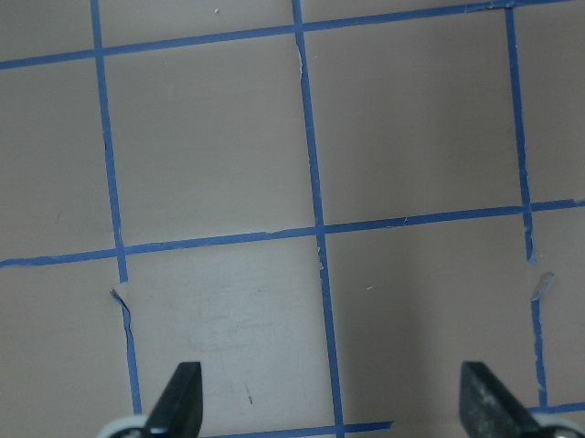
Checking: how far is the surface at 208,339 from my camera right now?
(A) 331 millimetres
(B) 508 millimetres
(B) 508 millimetres
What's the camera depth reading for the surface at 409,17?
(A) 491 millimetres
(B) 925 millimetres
(A) 491 millimetres
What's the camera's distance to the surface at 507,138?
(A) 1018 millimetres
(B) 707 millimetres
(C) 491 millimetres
(C) 491 millimetres
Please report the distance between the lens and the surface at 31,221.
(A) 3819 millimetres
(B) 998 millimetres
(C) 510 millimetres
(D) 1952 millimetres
(C) 510 millimetres
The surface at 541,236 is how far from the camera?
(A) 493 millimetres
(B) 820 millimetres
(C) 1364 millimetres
(A) 493 millimetres
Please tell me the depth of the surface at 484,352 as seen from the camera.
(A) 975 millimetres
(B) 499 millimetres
(B) 499 millimetres
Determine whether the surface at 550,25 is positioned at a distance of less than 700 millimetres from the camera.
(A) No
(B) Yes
(B) Yes
